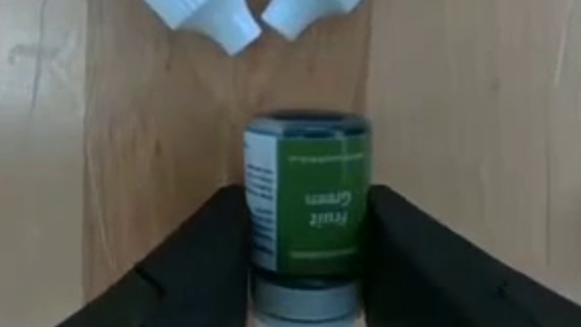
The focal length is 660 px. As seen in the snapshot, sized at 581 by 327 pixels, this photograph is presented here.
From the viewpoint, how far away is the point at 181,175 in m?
0.097

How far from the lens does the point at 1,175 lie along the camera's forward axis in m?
0.095

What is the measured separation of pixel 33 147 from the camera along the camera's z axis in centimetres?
9.4

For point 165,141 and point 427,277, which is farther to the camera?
point 165,141

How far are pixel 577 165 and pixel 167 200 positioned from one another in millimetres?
62

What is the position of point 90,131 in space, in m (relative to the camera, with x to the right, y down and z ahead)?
(-0.029, -0.005, 0.095)

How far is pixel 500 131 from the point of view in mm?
100

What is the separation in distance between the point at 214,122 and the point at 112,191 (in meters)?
0.018

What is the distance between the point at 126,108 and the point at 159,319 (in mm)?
40

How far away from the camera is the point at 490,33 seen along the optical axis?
0.096 m

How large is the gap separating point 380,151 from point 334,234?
16 mm

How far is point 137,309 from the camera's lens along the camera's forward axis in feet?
0.215

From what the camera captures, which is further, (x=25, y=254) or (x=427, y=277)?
(x=25, y=254)

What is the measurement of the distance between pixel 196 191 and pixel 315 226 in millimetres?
19

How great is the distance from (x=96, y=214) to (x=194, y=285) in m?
0.033

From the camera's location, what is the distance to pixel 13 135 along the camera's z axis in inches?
3.69

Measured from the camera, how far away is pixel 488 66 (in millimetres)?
97

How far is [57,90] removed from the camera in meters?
0.093

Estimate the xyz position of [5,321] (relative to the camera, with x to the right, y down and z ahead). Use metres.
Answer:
(-0.044, 0.024, 0.101)

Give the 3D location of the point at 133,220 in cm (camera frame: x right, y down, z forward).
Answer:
(-2.4, 0.8, 9.8)
